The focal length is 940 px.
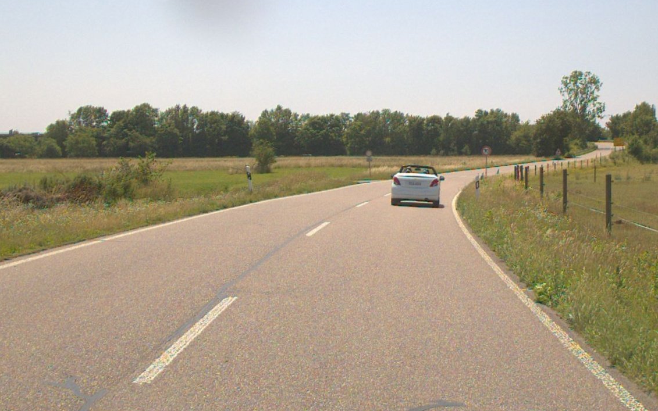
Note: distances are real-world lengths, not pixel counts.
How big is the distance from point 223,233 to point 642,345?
40.3 feet

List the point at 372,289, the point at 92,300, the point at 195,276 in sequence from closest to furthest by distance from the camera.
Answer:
the point at 92,300
the point at 372,289
the point at 195,276

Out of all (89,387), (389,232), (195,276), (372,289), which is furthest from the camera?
(389,232)

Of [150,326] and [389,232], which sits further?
[389,232]

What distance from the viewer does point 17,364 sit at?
687 cm

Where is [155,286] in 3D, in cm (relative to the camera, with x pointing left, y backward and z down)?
(199, -1094, 88)

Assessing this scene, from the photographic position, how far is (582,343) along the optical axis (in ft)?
25.7

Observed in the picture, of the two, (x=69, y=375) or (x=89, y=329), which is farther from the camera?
(x=89, y=329)

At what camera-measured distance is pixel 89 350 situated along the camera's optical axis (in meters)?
7.47

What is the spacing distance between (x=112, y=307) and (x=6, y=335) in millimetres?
1548

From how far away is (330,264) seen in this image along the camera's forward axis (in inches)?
526

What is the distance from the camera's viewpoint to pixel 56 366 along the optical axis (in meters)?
6.87

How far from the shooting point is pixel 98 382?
6428 millimetres

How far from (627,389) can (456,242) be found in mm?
11285

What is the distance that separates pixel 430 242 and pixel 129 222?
241 inches

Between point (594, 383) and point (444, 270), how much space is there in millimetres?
6523

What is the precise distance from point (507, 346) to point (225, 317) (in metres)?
2.71

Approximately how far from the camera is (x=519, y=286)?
11313mm

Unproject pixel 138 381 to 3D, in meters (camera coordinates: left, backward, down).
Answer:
(1.27, -6.42, 1.11)

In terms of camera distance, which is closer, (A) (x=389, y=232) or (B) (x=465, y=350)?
(B) (x=465, y=350)

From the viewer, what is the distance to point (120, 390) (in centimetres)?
621

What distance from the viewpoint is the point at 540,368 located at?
6.87 meters

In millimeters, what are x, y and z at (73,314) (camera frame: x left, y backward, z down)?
(2382, -8989, 962)
